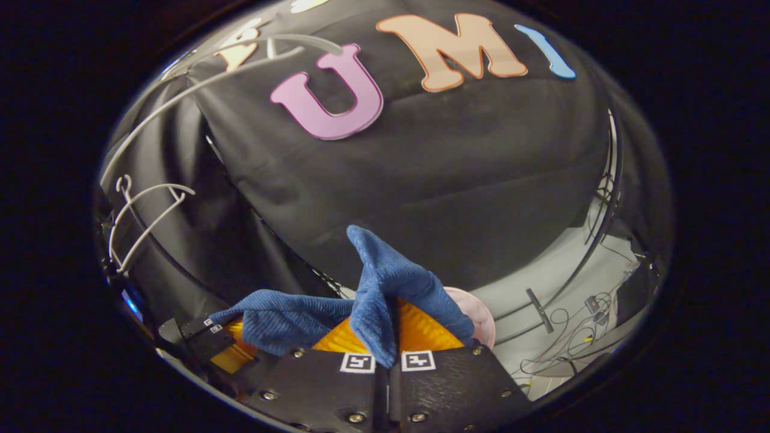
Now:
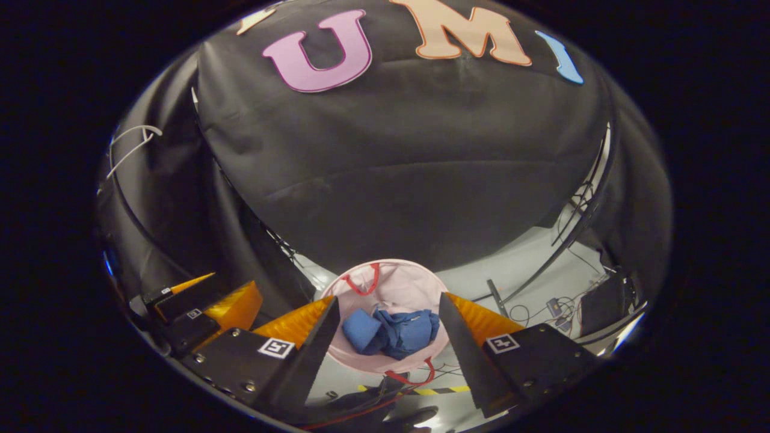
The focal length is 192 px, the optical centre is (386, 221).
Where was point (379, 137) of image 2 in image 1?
[407, 176]
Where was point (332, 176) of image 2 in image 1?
[370, 216]
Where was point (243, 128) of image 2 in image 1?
[274, 179]
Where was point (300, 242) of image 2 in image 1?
[346, 277]
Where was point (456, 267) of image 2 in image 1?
[496, 281]
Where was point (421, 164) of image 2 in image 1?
[450, 195]
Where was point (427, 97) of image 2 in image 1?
[443, 131]
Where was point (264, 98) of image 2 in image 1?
[288, 149]
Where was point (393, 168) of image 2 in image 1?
[425, 203]
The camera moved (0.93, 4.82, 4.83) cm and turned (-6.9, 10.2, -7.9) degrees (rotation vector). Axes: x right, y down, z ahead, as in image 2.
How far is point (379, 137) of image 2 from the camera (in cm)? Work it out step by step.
Match in image 1: (407, 176)
Lens distortion: too large to triangulate
Estimated depth ≈ 46.4 cm
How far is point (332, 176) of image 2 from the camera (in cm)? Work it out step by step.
Match in image 1: (370, 216)
Lens distortion: too large to triangulate
Estimated depth ≈ 54.6 cm
